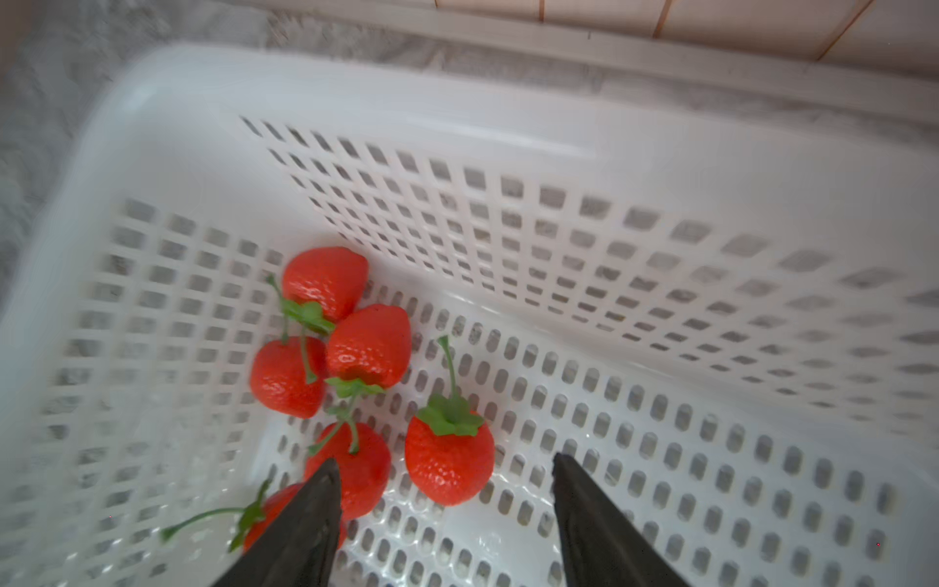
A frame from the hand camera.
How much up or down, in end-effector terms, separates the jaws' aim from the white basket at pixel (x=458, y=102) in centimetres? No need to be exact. up: 9 cm
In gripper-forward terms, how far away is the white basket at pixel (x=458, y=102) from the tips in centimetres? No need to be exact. approximately 3 cm
